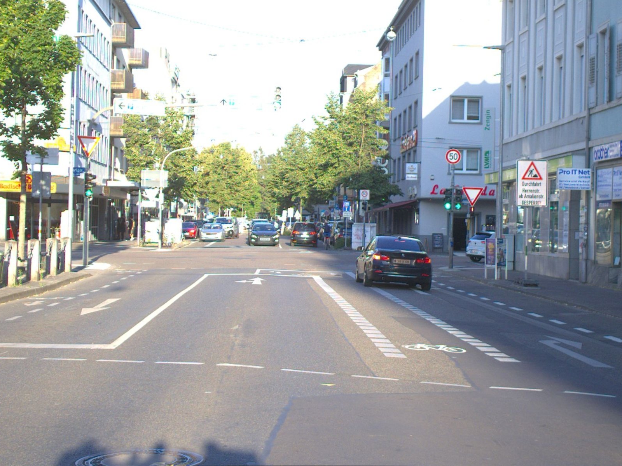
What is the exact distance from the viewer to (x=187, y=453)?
860cm

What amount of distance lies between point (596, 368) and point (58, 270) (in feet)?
75.6

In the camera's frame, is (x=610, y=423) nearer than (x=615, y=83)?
Yes

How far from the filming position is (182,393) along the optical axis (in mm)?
11510

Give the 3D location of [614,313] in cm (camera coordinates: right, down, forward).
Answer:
(590, 155, 2598)

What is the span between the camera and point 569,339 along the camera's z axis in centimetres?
2021

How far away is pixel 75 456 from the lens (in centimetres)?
841

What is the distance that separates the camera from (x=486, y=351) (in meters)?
17.3

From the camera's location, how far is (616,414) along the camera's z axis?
36.9 ft

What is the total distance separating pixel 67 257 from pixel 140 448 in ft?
92.1

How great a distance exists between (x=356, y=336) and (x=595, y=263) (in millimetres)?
21259

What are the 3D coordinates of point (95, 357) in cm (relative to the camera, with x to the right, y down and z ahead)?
(-238, 137, 1473)

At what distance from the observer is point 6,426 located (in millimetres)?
9664

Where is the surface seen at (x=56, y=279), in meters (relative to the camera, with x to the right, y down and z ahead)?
(-6.50, 1.18, 33.97)

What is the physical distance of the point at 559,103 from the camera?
145 feet

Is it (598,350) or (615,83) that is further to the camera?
(615,83)

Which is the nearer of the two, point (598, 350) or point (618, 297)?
point (598, 350)

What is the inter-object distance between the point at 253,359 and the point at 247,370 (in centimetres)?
102

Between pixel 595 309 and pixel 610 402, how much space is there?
51.2 feet

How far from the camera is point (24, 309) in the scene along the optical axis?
936 inches

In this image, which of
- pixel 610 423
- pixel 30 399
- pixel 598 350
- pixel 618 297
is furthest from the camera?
pixel 618 297

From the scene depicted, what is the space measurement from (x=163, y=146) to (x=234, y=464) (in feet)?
233

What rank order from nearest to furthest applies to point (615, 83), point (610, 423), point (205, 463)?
point (205, 463) → point (610, 423) → point (615, 83)
